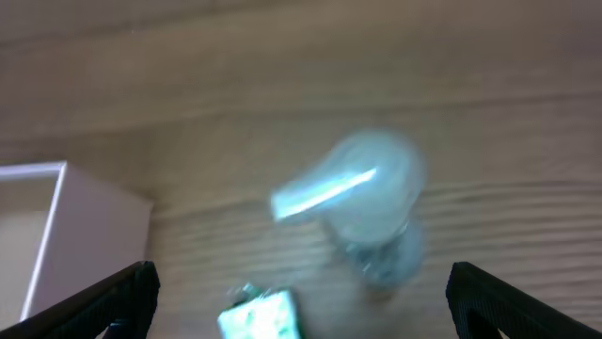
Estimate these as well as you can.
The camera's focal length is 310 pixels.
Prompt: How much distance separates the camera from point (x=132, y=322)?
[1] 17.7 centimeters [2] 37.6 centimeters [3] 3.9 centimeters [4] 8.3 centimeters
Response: [4] 8.3 centimeters

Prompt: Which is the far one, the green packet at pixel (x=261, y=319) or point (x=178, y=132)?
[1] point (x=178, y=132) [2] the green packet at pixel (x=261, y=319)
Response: [1] point (x=178, y=132)

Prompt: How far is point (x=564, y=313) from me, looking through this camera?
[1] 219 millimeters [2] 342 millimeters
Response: [1] 219 millimeters

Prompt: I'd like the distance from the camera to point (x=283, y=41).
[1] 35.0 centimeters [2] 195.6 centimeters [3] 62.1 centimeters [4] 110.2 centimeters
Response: [1] 35.0 centimeters

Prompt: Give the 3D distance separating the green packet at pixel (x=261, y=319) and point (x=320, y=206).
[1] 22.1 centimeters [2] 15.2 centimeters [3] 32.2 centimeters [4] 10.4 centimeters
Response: [4] 10.4 centimeters

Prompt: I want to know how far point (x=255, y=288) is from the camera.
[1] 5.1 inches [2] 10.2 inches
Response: [2] 10.2 inches

